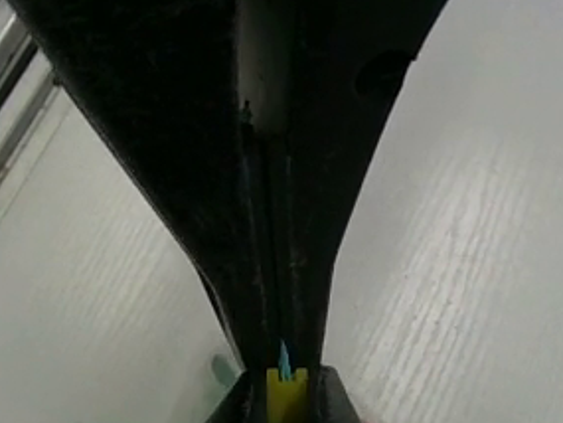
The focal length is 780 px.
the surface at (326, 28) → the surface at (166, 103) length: 0.8 inches
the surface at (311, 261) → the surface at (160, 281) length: 8.1 inches
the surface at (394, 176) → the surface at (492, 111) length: 2.2 inches
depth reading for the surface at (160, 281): 12.9 inches
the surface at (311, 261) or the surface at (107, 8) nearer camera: The surface at (107, 8)
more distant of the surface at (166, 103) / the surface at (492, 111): The surface at (492, 111)
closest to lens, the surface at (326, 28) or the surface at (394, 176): The surface at (326, 28)
